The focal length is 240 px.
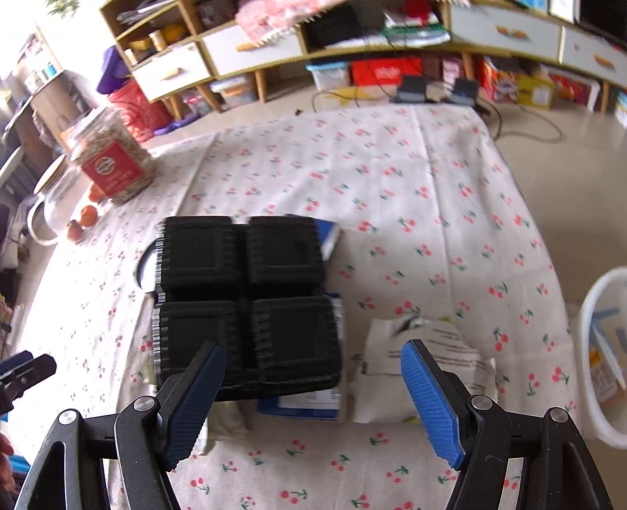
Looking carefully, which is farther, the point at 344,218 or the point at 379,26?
the point at 379,26

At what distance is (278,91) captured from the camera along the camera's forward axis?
1.125 metres

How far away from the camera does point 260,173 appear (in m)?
0.328

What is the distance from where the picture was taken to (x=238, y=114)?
3.552 feet

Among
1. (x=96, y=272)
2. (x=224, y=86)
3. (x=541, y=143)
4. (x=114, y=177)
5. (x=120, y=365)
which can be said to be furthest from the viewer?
(x=224, y=86)

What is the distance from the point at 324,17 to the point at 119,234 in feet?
3.335

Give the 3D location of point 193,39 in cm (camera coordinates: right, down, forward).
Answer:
(-47.0, -86.8, 78.0)

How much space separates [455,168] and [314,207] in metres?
0.159

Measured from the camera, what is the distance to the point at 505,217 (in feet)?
0.754

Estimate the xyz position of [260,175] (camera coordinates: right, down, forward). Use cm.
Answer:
(-6.4, -10.5, 32.6)

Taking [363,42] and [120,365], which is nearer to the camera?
[120,365]

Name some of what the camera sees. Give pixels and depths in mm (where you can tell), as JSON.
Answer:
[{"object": "white bin", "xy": [599, 353]}, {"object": "blue leaflet", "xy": [306, 404], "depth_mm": 166}, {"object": "printed white paper", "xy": [450, 344], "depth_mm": 168}, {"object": "black tray", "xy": [243, 306], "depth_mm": 149}]

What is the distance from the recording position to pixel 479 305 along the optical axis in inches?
7.61

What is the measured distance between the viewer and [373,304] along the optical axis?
0.707 feet

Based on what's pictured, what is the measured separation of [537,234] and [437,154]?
0.140 metres

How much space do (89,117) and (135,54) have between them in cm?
95.7

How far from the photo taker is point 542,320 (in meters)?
0.174

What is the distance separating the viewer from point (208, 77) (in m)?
0.935
